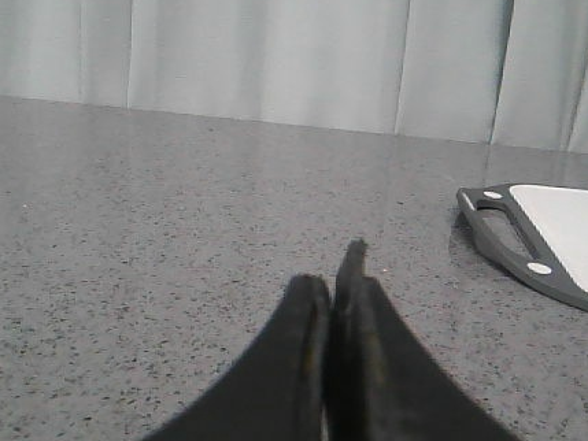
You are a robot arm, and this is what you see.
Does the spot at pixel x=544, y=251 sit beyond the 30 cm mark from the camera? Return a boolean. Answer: true
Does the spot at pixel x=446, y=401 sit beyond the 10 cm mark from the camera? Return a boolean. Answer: false
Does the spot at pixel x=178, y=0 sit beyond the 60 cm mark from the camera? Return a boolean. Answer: true
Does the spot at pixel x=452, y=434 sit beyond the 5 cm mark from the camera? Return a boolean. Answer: true
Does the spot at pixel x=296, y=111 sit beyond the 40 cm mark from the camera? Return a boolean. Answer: true
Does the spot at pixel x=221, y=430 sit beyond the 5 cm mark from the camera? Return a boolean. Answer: true
